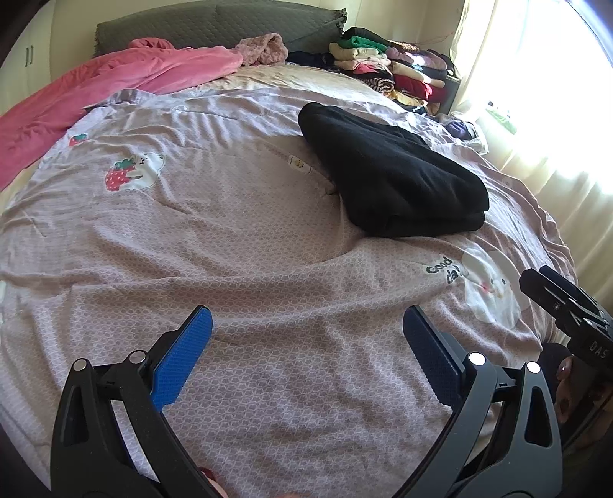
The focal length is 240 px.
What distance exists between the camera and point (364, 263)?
179mm

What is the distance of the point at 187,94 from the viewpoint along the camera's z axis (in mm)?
464

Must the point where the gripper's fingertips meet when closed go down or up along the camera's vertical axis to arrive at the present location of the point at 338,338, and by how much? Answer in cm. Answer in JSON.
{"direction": "down", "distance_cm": 2.6}

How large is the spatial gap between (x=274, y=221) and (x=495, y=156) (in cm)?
186.5

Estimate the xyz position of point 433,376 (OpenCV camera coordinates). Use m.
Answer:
(0.049, 0.051, 0.071)

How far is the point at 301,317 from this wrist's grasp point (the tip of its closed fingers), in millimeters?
15

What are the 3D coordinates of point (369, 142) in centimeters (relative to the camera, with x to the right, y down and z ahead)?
(6.6, -10.5, 22.3)

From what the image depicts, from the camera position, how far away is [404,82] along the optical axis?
4.457 ft

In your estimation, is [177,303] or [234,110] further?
[234,110]

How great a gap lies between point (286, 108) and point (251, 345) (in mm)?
445

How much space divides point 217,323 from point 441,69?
2.25 meters

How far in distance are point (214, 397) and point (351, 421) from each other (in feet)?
0.27

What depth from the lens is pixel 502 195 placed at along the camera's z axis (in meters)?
0.38

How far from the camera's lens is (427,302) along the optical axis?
17.1cm

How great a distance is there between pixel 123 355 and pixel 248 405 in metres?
0.09

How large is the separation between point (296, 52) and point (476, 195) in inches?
75.46

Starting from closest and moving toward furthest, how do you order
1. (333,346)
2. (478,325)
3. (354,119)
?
(333,346), (478,325), (354,119)

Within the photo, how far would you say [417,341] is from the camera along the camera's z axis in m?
0.09

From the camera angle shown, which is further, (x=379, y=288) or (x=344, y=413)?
(x=379, y=288)

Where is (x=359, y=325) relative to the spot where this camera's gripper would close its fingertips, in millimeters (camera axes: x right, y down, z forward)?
(36, 19, 18)

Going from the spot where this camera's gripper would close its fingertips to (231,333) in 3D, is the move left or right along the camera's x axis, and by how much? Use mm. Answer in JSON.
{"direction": "left", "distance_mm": 44}

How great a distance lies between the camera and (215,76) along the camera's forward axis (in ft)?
2.40

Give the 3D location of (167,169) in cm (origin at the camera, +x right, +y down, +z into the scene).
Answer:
(-16.7, -8.9, 24.0)

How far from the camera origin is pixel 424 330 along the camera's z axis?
3.32 inches

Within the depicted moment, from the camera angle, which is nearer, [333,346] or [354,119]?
[333,346]

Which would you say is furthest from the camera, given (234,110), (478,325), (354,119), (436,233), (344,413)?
(234,110)

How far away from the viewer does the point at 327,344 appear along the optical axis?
0.452 feet
